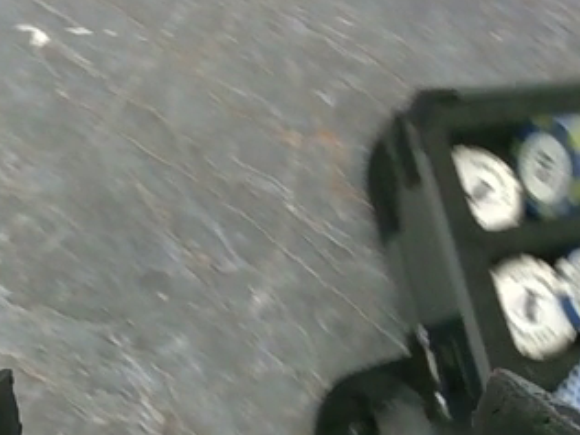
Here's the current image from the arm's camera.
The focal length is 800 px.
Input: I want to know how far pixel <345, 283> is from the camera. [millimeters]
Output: 339 mm.
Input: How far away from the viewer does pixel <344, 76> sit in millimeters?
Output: 376 mm.
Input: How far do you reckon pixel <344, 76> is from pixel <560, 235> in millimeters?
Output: 125 mm.
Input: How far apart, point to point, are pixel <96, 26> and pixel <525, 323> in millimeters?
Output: 217 mm.
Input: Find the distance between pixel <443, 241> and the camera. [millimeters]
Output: 292 mm.
